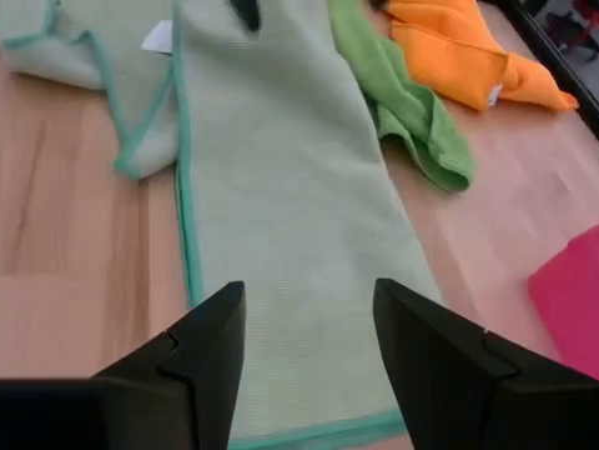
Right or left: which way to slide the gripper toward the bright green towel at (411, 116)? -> right
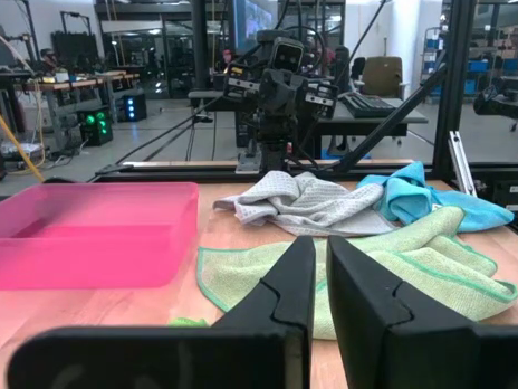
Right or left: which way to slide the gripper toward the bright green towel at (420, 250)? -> right
